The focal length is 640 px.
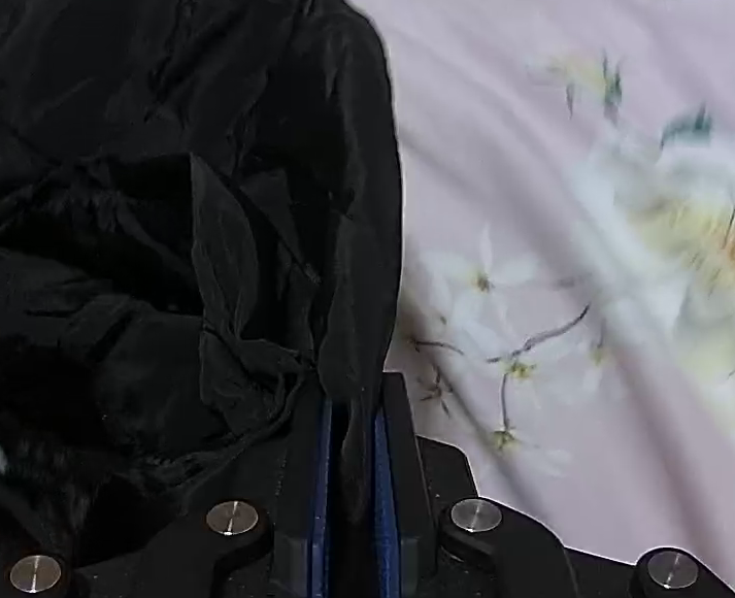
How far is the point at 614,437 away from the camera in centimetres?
23.5

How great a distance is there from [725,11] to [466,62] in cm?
23.8

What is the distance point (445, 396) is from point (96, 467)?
0.457 feet

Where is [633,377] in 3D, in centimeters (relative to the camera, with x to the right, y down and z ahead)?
(10.9, 3.4, 24.4)

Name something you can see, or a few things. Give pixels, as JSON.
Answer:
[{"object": "black garment", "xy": [62, 159]}]

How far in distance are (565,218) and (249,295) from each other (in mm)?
205

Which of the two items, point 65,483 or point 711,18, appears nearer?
point 65,483

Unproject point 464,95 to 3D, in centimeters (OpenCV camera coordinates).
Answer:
(6.0, -12.4, 37.4)

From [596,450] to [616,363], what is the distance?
0.128ft

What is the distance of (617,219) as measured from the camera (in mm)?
297

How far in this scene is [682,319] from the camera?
253 millimetres

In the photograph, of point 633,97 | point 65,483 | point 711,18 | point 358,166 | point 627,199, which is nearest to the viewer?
point 358,166

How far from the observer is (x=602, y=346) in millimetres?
257

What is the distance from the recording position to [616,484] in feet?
0.736

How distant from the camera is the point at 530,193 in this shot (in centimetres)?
31.6

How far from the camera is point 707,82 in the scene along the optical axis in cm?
35.8

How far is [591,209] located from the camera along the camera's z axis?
0.303 metres

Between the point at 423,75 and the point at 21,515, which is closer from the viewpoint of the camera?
the point at 21,515
